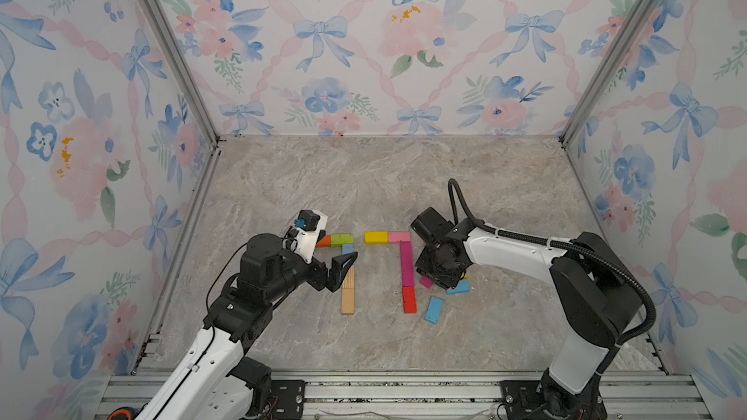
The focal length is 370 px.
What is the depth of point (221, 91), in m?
1.13
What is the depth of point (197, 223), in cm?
105.1
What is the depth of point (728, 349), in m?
0.70
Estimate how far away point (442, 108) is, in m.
1.20
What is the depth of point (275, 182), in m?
1.12
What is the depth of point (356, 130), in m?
1.26
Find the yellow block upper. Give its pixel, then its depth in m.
(371, 237), 0.989 m
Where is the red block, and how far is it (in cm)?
(410, 304), 88.6 cm
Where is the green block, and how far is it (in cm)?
(337, 240), 98.3 cm
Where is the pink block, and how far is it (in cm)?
(394, 237), 99.1 cm
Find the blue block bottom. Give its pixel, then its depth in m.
(433, 313), 0.866 m
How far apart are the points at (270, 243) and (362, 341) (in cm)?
38.2
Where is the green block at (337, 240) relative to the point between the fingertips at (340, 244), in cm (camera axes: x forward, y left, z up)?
21.7, 2.6, -2.9
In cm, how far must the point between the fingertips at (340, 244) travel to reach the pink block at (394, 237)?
25.9
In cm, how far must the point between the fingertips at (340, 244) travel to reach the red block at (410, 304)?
25.8
